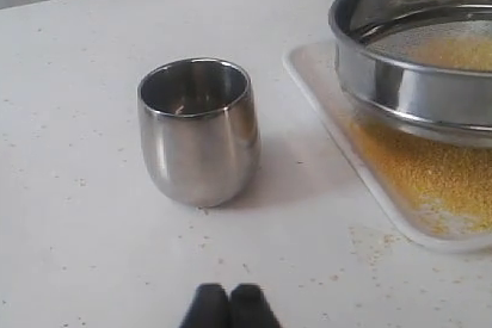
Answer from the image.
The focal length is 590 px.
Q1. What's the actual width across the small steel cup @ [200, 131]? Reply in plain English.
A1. In reality, the small steel cup @ [200, 131] is 2.7 inches wide.

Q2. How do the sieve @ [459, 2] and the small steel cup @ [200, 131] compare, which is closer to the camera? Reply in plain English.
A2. The sieve @ [459, 2] and the small steel cup @ [200, 131] differ in depth, and the closer of them is the small steel cup.

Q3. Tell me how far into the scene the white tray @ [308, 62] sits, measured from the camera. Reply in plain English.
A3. In camera coordinates, the white tray @ [308, 62] has a depth of 20.1 inches.

